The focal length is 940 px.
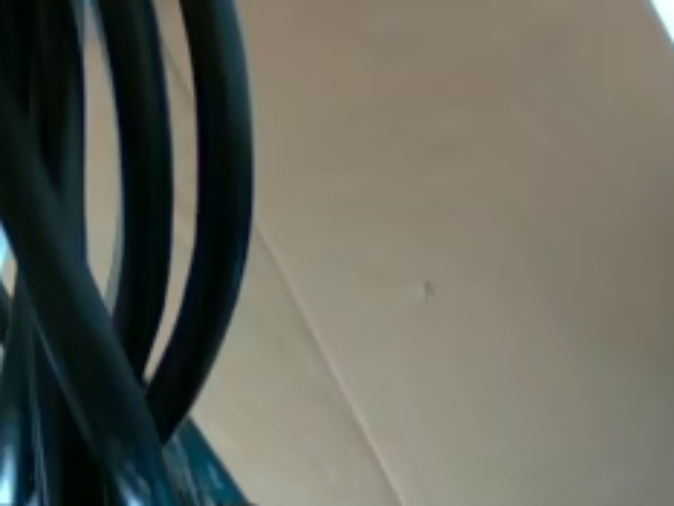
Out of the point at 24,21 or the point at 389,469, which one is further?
the point at 389,469

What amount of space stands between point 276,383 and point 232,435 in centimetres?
6.9

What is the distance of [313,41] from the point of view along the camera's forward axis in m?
0.909

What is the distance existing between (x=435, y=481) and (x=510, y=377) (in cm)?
12.3

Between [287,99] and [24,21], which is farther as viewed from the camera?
[287,99]

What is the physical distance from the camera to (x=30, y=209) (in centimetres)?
8.2

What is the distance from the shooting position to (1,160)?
82mm

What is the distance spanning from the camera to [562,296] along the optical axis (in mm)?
943

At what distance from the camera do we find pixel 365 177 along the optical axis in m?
0.924

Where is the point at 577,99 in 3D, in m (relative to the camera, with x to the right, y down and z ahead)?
(0.213, -0.142, 0.929)

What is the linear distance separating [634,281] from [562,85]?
0.193 m

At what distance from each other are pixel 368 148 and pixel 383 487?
1.078 feet

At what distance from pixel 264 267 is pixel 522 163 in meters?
0.258

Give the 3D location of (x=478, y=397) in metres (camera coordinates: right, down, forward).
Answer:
(0.128, 0.137, 0.948)

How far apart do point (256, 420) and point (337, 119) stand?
0.999 feet

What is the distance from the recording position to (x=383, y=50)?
2.996ft

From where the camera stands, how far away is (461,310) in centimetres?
94.0

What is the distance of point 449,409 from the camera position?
0.948m

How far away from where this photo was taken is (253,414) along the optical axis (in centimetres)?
94.1

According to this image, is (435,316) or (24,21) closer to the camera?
(24,21)

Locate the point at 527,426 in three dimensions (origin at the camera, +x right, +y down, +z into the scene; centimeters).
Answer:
(17.3, 16.3, 95.2)
